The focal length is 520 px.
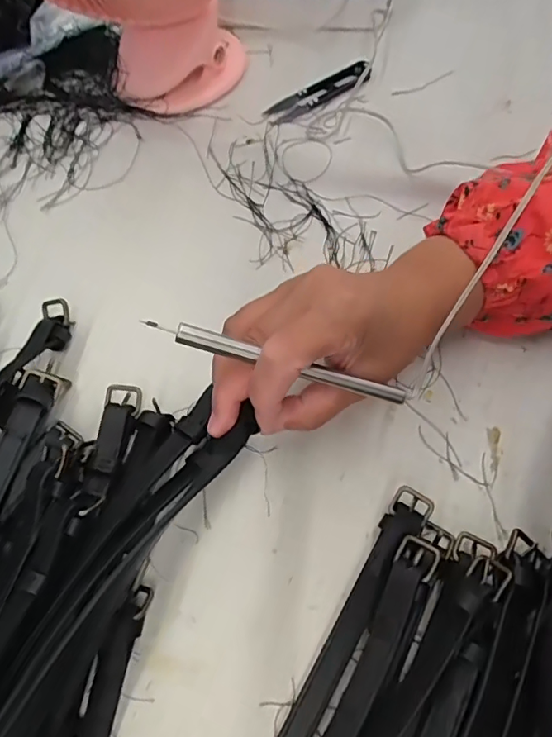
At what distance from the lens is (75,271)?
0.378 meters

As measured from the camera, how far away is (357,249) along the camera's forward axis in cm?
38.2

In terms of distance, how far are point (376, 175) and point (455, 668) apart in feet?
1.071

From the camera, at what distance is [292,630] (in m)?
0.284

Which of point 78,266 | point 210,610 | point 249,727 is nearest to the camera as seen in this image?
point 249,727

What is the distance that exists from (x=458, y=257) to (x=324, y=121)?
7.44 inches

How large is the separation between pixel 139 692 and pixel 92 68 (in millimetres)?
475

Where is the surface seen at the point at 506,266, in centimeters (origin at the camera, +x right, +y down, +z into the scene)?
(13.2, -5.8, 29.7)

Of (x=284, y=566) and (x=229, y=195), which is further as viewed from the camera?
(x=229, y=195)

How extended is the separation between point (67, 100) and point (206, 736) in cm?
46.7

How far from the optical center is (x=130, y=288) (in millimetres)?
368

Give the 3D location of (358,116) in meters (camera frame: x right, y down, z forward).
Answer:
(0.066, -0.202, 0.417)

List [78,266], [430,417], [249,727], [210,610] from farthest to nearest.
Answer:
1. [78,266]
2. [430,417]
3. [210,610]
4. [249,727]

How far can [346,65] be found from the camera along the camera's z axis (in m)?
0.444

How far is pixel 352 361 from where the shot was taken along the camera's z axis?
0.882 ft

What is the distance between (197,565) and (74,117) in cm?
34.9

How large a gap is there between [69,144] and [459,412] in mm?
354

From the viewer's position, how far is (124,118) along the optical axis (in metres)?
0.413

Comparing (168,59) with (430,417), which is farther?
(168,59)

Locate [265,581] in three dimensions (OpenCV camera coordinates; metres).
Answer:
(-0.006, 0.122, 0.295)

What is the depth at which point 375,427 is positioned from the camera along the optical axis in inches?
12.86

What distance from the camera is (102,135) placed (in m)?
0.407
